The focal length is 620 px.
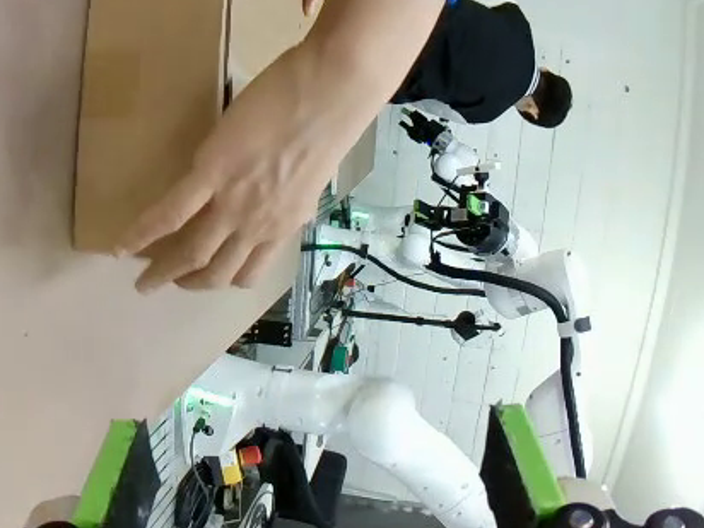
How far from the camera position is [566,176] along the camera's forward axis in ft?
10.497

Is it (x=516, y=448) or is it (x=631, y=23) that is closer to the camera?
(x=516, y=448)

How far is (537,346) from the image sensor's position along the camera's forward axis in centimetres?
354.9

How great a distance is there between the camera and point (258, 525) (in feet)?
4.232

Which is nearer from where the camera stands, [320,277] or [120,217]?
[120,217]

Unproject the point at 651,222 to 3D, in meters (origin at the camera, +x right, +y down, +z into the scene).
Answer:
(1.671, -0.209, 3.172)

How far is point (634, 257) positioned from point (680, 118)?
801 mm

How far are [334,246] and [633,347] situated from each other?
7.312 ft

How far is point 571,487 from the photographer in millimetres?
111

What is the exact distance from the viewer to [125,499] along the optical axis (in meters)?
0.109

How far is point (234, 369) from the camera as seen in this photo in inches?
40.44

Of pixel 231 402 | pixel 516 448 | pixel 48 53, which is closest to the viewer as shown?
pixel 516 448

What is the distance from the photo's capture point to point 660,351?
10.799 ft

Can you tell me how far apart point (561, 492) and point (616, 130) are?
11.031ft

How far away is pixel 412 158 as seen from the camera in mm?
3242

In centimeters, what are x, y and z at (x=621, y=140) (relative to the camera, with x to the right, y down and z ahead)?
(146.3, -63.9, 309.3)

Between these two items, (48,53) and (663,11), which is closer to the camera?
(48,53)

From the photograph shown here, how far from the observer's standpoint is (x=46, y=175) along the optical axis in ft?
1.191

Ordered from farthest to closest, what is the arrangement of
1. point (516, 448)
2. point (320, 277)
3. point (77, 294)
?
1. point (320, 277)
2. point (77, 294)
3. point (516, 448)

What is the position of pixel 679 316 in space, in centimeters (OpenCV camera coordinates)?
(181.1, 30.2, 309.7)

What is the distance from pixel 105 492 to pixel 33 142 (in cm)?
30.5

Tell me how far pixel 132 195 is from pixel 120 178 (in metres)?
0.015

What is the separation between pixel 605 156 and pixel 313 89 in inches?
124.60
